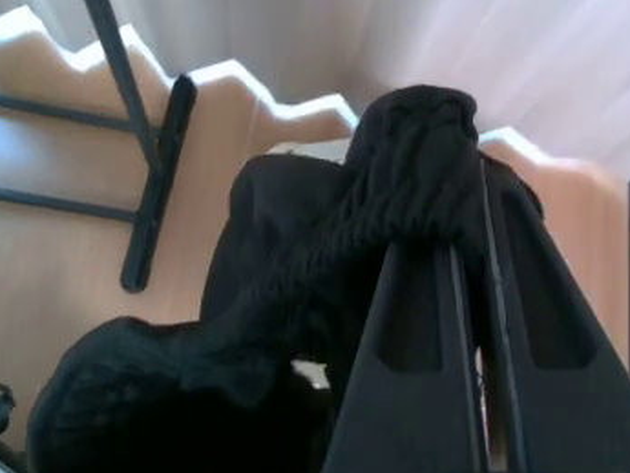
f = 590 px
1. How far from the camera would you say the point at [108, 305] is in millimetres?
1043
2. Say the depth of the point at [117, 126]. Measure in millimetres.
1119
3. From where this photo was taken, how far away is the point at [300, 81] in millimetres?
1073
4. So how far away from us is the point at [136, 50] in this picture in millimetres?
1162
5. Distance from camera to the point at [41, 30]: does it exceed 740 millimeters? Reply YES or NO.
YES
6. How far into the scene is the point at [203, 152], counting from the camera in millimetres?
1128
